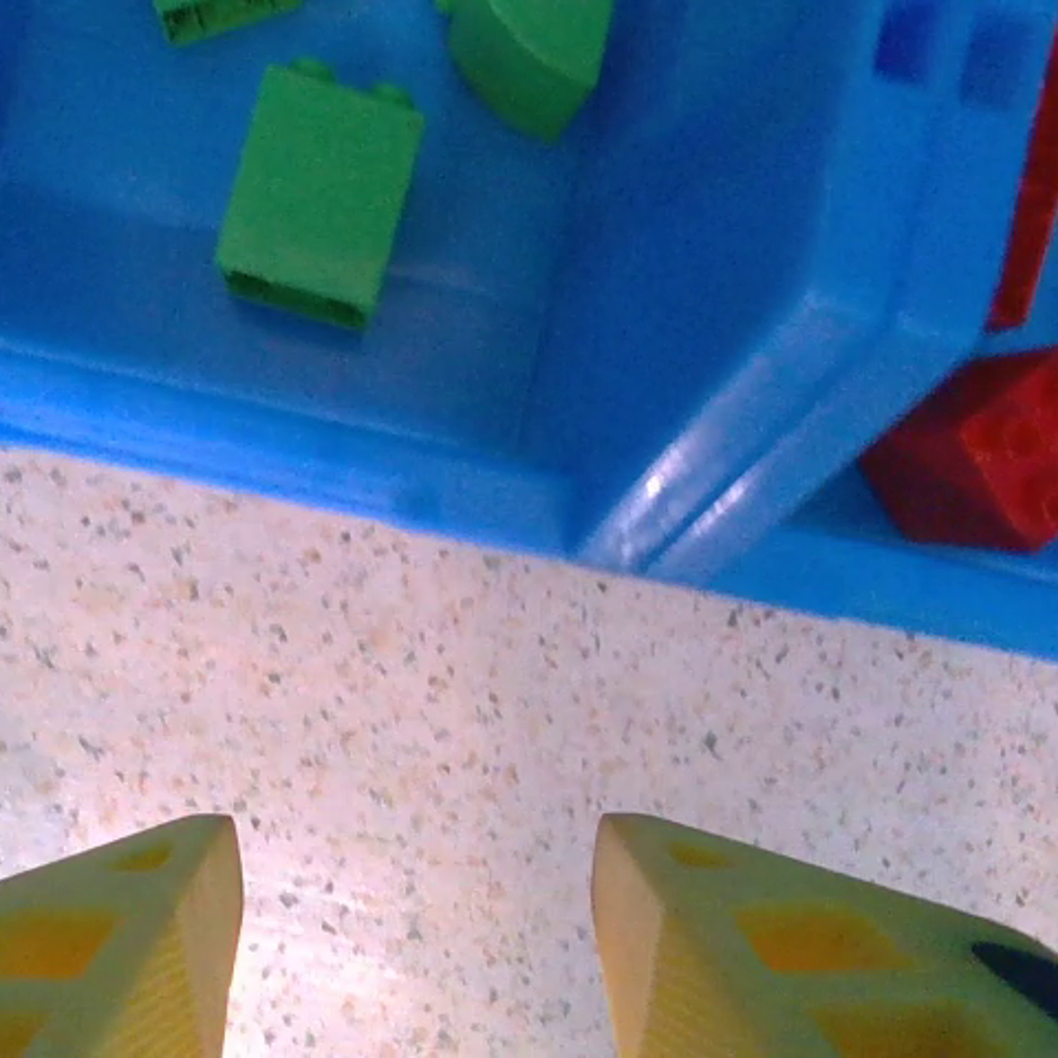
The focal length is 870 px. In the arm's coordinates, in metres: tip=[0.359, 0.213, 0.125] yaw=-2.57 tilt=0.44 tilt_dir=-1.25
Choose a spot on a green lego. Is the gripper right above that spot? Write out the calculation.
Green lego: pixel (329, 148)
Where the gripper would land: (359, 671)
Gap right in the picture ≈ -0.006 m
Gap up in the picture ≈ 0.105 m
Picture right, in the arm's axes = (cos(yaw), sin(yaw)) = (cos(-2.57), sin(-2.57)) = (-0.841, -0.541)
Picture up, in the arm's axes = (-sin(yaw), cos(yaw)) = (0.541, -0.841)
Move = gap right * picture right + gap up * picture up = -0.006 * (-0.841, -0.541) + 0.105 * (0.541, -0.841) = (0.062, -0.085) m
Goal = tip + move = (0.359, 0.213) + (0.062, -0.085) = (0.421, 0.128) m
Distance to move = sqrt(0.062^2 + (-0.085)^2) = 0.105 m
Lined up (within 0.02 m)? 0.105 >= 0.02, so no
